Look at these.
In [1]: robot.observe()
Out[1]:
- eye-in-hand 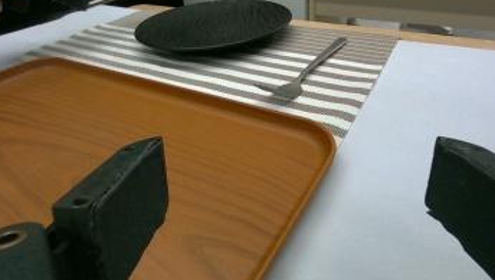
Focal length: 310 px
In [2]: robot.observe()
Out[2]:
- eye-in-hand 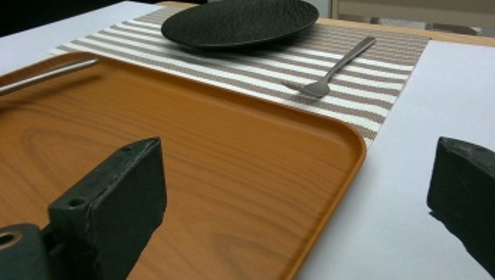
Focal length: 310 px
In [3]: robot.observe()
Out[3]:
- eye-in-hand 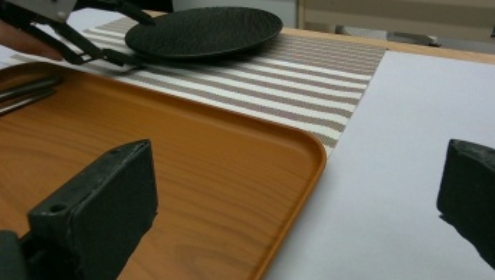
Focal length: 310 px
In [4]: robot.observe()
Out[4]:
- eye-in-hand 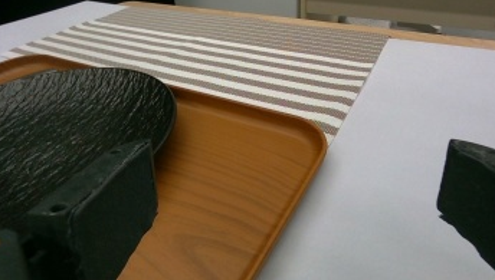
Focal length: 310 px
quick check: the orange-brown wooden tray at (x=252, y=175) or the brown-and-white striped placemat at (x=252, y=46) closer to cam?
the orange-brown wooden tray
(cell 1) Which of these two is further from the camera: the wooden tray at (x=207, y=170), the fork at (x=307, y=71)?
the fork
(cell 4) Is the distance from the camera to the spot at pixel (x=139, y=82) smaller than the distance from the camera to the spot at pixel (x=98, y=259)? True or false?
false
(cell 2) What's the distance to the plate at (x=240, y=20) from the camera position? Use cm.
about 44.7 centimeters
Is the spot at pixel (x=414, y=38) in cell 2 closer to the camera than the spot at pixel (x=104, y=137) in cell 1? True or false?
false
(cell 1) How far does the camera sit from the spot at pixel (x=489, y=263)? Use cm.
about 7.3 centimeters
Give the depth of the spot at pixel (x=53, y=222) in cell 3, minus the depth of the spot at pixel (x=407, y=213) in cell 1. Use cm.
-11.3 centimeters
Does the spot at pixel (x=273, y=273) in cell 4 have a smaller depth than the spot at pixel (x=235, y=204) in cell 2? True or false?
true
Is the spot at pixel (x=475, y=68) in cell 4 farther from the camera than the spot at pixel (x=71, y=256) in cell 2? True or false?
true
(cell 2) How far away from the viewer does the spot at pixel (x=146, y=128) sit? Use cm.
about 25.9 centimeters
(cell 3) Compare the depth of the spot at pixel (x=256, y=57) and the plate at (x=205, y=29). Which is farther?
the plate at (x=205, y=29)
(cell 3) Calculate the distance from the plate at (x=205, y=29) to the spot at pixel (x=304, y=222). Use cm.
about 35.6 centimeters
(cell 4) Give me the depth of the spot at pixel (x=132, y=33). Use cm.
about 45.7 centimeters
